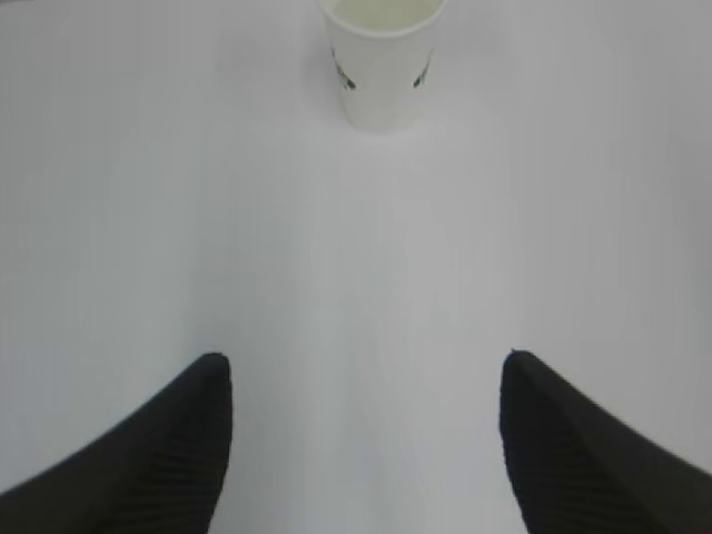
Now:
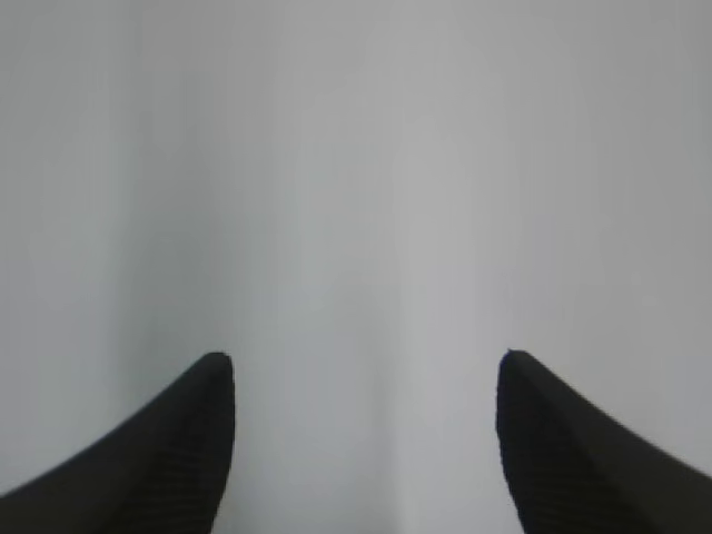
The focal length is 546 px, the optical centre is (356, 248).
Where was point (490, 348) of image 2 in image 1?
out of view
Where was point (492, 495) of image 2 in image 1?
out of view
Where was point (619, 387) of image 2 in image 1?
out of view
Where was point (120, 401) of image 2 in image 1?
out of view
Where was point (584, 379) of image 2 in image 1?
out of view
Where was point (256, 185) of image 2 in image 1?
[294, 406]
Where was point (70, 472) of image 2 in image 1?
on the gripper
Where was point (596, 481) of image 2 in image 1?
on the gripper
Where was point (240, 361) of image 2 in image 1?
out of view
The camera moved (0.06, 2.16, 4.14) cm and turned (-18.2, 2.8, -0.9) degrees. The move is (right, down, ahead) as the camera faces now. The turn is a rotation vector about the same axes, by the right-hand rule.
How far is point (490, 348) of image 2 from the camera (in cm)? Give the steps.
Match in image 1: out of view, so can't triangulate
Depth by eye ≈ 29.7 cm
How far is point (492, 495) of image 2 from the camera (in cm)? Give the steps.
Match in image 1: out of view, so can't triangulate
Depth by eye ≈ 28.5 cm
